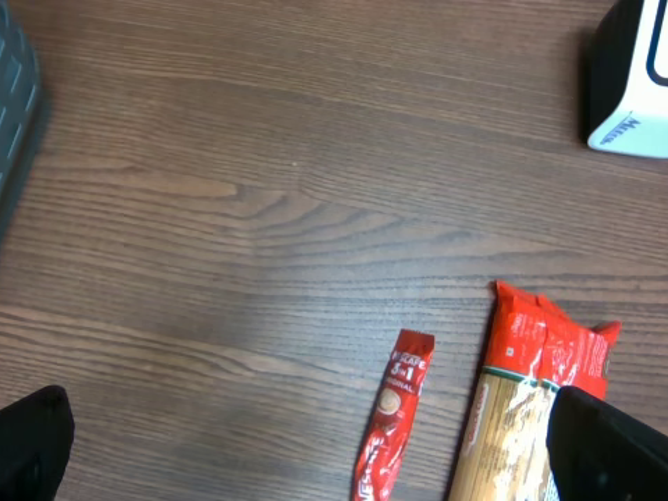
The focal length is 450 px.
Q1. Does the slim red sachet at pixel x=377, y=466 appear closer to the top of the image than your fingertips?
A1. No.

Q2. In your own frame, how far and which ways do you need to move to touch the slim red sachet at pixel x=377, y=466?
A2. Right by 0.050 m, down by 0.192 m and forward by 0.139 m.

